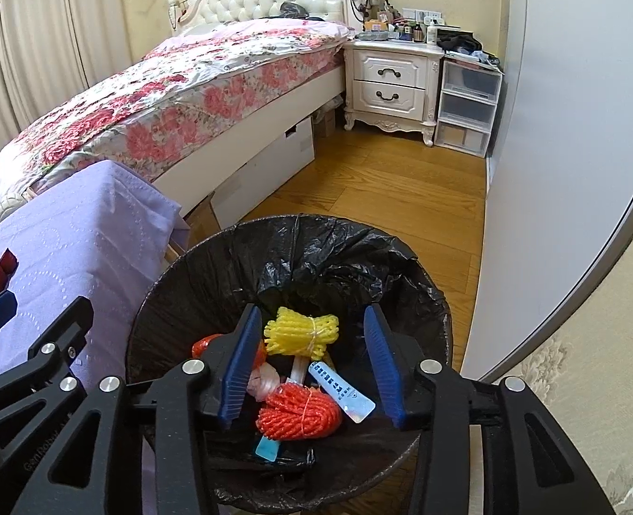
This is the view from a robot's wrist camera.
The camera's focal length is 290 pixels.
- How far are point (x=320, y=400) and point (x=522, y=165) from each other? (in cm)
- It comes to 76.9 centimeters.
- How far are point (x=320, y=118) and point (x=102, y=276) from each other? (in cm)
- It comes to 146.2 centimeters.
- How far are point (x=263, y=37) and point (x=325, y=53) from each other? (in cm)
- It comes to 31.5 centimeters.
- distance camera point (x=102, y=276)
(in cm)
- 19.2 centimeters.
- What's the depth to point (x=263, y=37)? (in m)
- The camera is 1.060 meters from point (x=263, y=37).
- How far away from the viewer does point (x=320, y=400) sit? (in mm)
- Depth: 236 millimeters.
